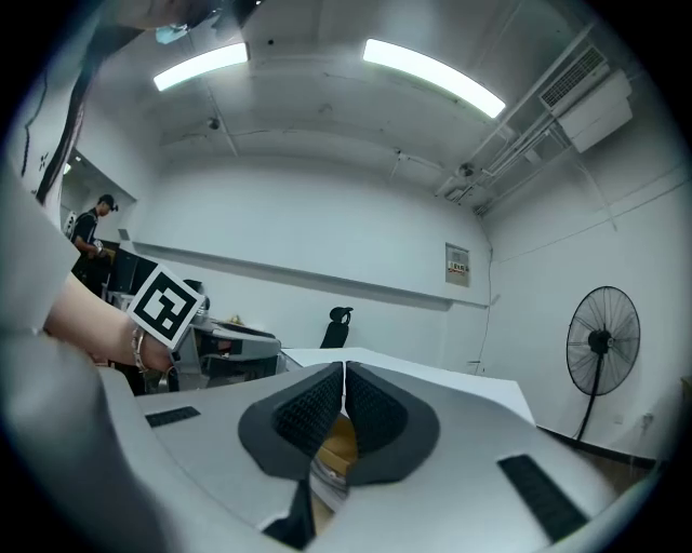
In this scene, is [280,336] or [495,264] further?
[495,264]

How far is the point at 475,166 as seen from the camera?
155.1cm

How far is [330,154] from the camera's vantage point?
1.914 meters

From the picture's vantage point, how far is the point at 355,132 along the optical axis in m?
1.635

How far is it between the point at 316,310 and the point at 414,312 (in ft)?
4.041

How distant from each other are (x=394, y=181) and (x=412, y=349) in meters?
2.319

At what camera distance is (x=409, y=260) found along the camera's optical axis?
1.946 meters

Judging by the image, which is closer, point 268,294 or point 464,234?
point 268,294

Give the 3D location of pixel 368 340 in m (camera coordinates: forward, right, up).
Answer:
(1.836, 0.232, -0.759)

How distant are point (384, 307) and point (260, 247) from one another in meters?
1.607

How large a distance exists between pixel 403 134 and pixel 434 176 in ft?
2.436

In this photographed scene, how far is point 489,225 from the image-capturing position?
7.319 feet

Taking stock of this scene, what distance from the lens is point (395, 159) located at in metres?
1.851

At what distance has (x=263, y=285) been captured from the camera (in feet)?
5.694

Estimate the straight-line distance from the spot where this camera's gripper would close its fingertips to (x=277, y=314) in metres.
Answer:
1.832

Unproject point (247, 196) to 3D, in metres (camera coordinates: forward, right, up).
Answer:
(1.746, -1.284, 1.021)

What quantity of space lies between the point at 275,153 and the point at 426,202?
7.598ft

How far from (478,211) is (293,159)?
10.120 feet

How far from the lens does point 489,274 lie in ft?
7.095

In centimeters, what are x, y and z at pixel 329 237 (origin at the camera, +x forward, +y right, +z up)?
(182.4, -22.0, 45.1)

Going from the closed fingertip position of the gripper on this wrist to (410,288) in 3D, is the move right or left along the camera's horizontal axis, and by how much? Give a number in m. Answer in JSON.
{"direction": "right", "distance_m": 0.753}

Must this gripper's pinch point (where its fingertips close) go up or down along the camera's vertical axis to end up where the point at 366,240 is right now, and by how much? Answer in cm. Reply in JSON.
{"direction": "up", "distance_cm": 48.1}

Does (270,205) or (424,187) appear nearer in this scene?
(270,205)

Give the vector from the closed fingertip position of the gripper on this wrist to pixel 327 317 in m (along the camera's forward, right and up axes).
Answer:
(1.700, -0.235, -0.408)

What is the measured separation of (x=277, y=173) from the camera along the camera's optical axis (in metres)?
1.857
